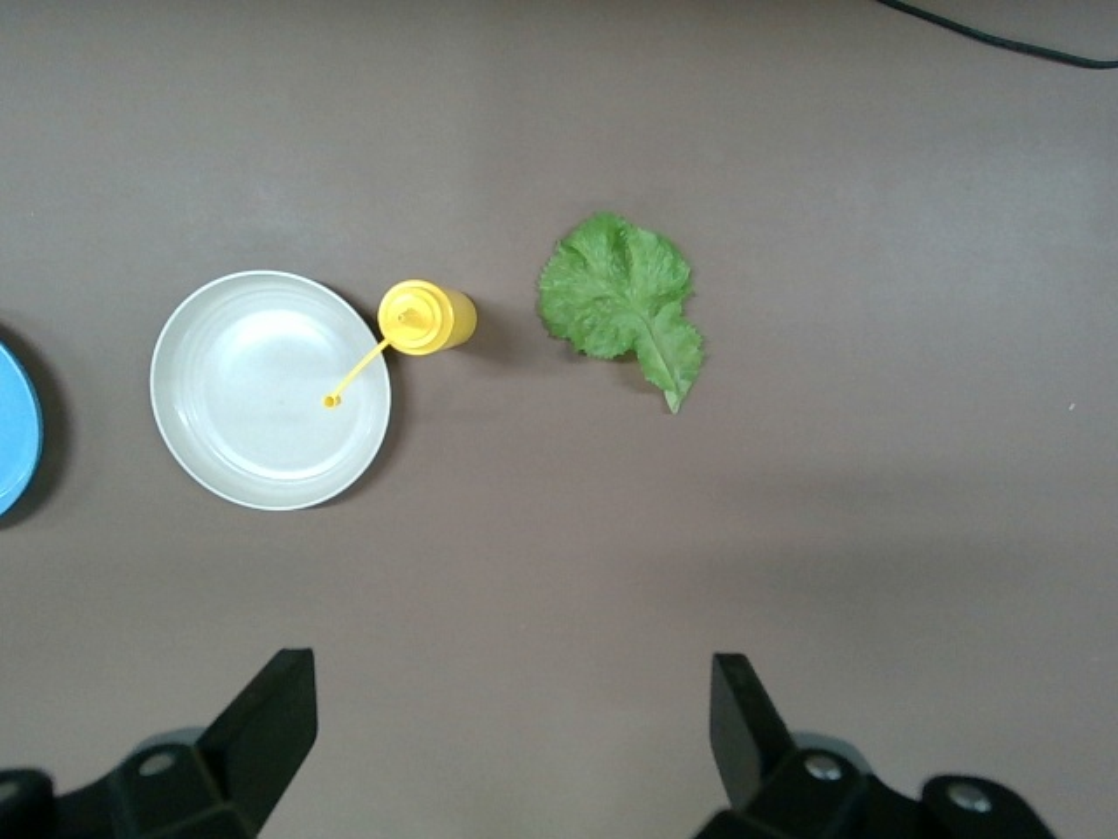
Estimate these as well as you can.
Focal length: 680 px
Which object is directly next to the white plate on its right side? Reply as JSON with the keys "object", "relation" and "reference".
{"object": "yellow squeeze bottle", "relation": "next to", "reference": "white plate"}
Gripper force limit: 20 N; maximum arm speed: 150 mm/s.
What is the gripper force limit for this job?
The gripper force limit is 20 N.
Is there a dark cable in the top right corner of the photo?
Yes, there is.
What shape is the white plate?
Round
Hey, how wide's the leaf at <622, 303>?
about 14.6 cm
